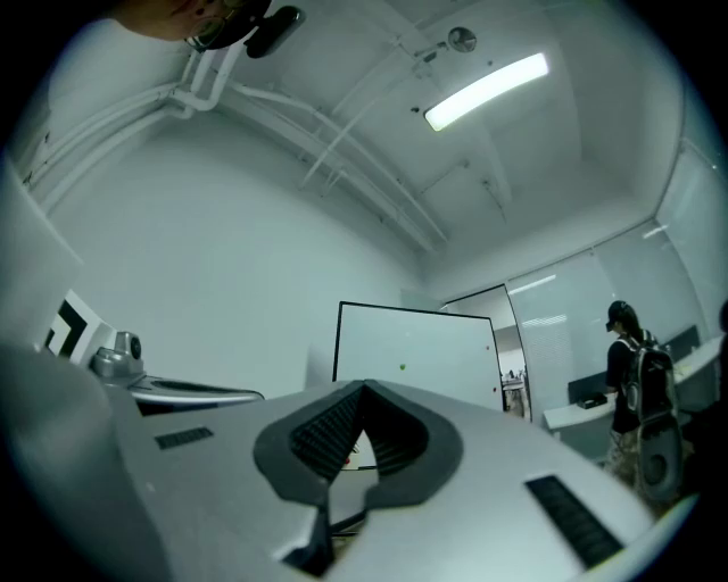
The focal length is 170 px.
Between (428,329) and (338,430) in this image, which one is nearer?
(338,430)

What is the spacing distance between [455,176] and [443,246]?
119.6 cm

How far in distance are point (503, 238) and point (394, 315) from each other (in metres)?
2.31

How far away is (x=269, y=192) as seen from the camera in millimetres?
1230

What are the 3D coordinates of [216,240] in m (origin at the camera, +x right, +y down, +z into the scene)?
(-0.931, -0.326, 0.849)

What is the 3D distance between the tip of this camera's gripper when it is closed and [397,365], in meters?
0.88

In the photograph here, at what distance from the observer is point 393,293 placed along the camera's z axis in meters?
2.10

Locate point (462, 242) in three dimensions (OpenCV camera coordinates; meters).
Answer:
(1.586, -0.826, 2.568)

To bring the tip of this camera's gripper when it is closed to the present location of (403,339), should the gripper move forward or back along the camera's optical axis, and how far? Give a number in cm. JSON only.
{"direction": "forward", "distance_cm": 87.1}

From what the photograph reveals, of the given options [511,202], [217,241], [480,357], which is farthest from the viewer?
[511,202]

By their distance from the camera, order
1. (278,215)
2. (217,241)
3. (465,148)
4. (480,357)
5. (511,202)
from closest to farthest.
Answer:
(217,241), (480,357), (278,215), (465,148), (511,202)

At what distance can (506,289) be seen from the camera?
6.237ft

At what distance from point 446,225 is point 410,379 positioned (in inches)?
106.19

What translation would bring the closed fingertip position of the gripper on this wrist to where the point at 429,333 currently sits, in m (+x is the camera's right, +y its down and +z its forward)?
(0.405, 0.206, 0.927)

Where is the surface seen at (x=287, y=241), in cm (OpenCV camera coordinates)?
(-61.9, -40.1, 125.1)

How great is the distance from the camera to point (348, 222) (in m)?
1.91

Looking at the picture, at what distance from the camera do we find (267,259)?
1091 millimetres

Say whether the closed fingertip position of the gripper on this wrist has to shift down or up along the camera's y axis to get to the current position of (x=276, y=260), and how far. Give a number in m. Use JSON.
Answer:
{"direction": "up", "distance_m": 0.281}

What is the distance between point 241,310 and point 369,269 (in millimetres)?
1329

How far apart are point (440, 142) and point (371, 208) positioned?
1254 mm

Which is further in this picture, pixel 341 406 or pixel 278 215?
pixel 278 215

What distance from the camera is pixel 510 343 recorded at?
1.72m

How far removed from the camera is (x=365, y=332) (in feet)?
3.10

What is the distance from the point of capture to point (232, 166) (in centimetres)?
100.6

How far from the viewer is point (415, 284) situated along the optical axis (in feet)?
8.79

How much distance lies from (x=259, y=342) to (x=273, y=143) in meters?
2.02

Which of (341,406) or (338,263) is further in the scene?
(338,263)
